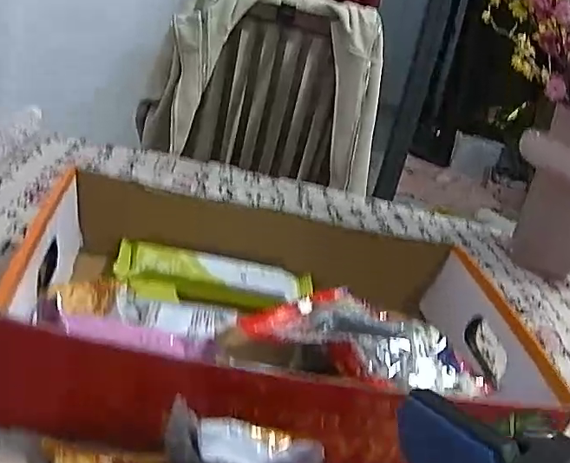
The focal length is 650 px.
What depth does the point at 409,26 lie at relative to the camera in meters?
2.344

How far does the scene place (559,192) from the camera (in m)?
0.741

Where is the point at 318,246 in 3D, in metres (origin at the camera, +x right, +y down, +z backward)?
(0.028, 0.012, -0.531)

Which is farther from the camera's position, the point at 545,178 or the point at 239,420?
the point at 545,178

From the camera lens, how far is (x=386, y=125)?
2.372m

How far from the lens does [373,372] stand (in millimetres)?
367

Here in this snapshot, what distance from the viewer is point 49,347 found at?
28.5 cm

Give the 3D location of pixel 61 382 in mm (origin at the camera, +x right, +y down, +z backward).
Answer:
(-107, 74, -294)

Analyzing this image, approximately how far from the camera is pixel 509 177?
3.930 m

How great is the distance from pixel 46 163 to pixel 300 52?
0.975m

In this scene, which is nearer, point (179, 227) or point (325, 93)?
point (179, 227)

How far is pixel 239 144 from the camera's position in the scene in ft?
5.128

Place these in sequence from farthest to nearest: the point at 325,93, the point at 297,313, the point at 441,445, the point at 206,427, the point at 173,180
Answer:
1. the point at 325,93
2. the point at 173,180
3. the point at 297,313
4. the point at 206,427
5. the point at 441,445

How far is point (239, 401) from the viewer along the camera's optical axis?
307mm

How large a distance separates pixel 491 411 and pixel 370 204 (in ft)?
1.716

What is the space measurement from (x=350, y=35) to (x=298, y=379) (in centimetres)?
129.7

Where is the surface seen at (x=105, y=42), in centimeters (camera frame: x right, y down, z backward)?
(-55.2, -59.6, -192.1)

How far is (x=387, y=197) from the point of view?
2.401 meters

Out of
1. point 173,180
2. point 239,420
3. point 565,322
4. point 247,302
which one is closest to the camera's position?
point 239,420

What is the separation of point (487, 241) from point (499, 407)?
0.527 m

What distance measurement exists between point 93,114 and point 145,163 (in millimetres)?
1346

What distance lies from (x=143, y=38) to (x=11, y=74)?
43.9 cm

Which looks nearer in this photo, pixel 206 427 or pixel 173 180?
pixel 206 427
